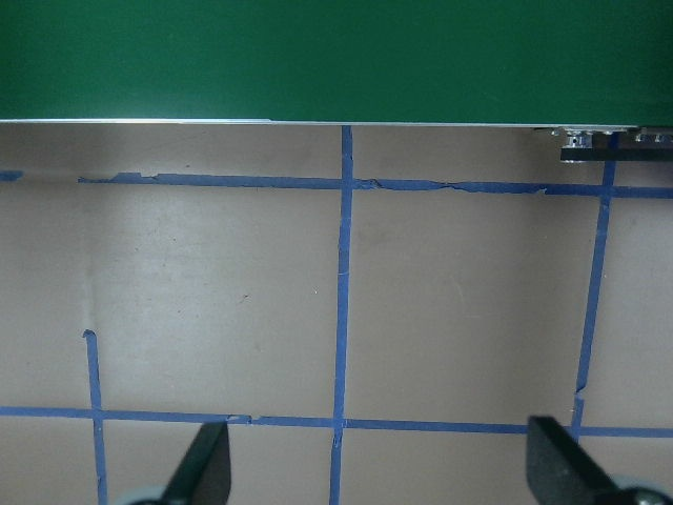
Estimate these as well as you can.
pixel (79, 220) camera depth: 46.3 centimeters
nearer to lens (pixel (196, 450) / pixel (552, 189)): pixel (196, 450)
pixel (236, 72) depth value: 36.8 centimeters
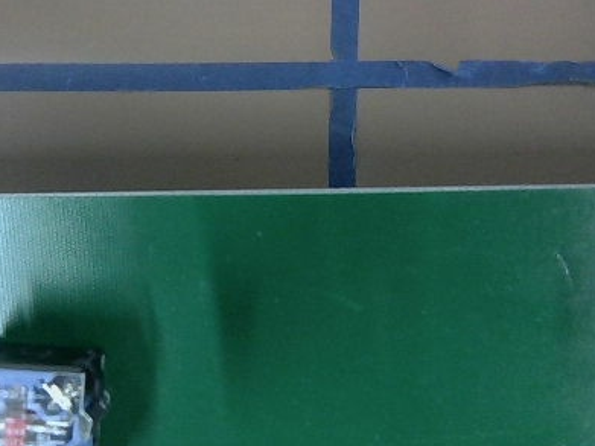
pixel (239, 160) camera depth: 26.2 centimeters
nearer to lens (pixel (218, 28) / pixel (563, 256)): pixel (563, 256)
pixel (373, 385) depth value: 20.1 centimeters
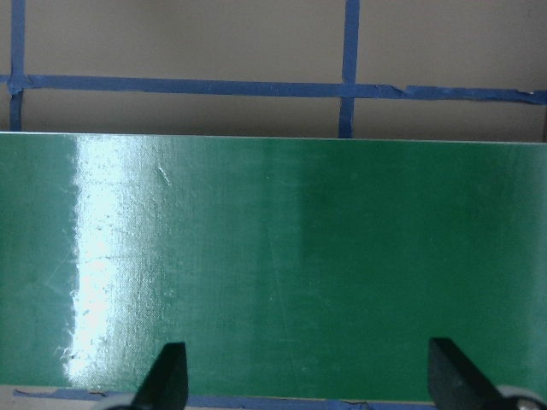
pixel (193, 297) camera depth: 23.2 centimeters
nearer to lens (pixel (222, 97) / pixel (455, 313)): pixel (455, 313)
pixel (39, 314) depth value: 23.4 centimeters
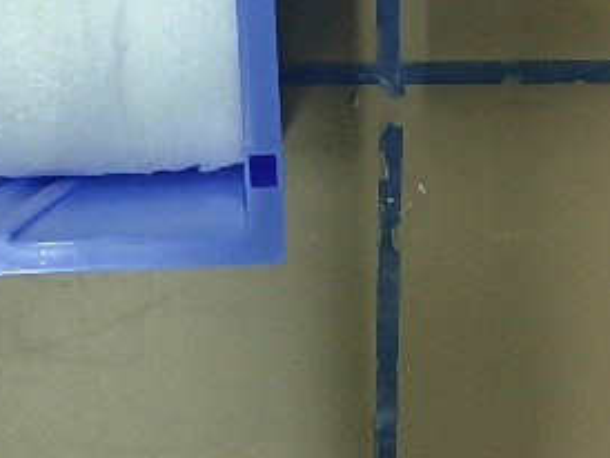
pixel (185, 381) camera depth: 46.7 centimeters
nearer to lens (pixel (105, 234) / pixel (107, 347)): pixel (105, 234)
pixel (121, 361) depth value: 46.4 centimeters
